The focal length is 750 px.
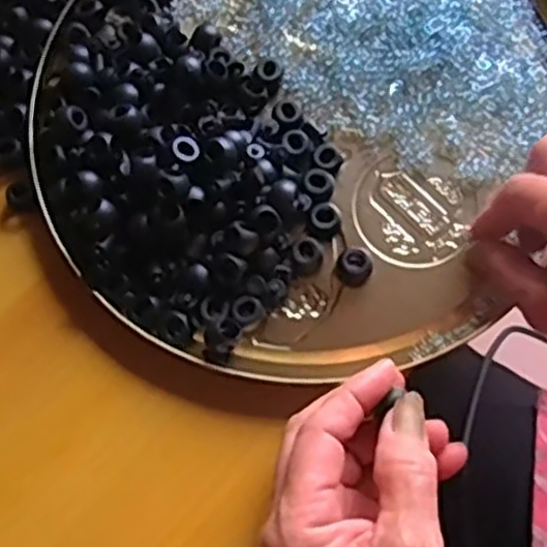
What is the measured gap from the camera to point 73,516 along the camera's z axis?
370mm

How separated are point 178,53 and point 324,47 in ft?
0.27

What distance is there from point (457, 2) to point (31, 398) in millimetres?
310

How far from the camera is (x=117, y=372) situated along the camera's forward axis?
0.38 meters

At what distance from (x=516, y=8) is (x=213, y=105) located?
0.18 metres

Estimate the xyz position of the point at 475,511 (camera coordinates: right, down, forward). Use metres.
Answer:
(0.119, 0.139, 0.458)

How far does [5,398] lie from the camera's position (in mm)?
381

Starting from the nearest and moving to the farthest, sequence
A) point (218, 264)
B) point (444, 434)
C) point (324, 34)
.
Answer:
point (444, 434) → point (218, 264) → point (324, 34)

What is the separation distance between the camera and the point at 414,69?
40.1 centimetres

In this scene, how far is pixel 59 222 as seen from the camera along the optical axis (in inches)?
15.20

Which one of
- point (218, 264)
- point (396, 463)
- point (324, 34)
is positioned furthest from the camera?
point (324, 34)

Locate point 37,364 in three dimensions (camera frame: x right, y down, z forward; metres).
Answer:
(-0.118, 0.045, 0.383)

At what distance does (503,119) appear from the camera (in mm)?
395

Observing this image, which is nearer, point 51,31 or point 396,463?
point 396,463

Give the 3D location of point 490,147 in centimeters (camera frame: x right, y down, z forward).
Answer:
(11.6, -6.8, 39.3)

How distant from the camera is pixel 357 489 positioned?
0.34m

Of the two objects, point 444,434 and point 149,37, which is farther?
point 149,37

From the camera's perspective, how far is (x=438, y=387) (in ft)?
1.61

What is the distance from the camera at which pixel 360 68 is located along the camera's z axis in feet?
1.33

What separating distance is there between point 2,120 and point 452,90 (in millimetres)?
247

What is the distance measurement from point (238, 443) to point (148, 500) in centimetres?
5.0

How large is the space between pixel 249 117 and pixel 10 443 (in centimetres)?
20.3
